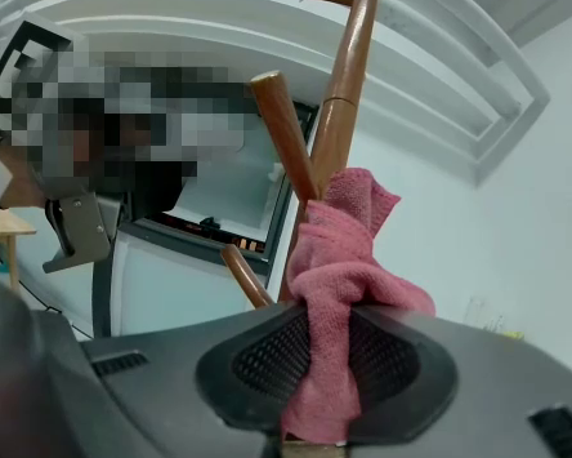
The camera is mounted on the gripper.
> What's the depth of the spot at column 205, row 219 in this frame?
approx. 121.0 cm
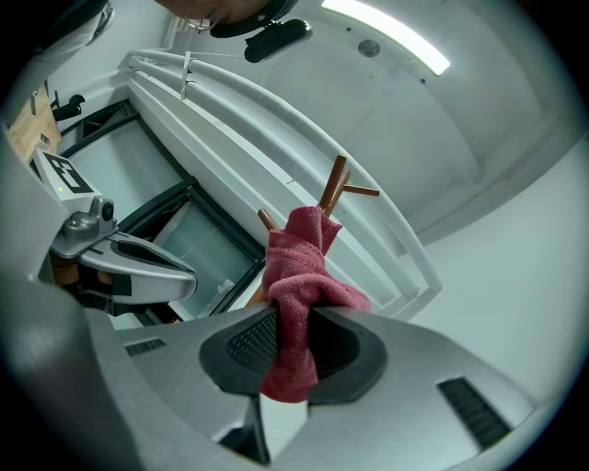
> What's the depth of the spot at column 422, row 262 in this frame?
approx. 63.8 cm
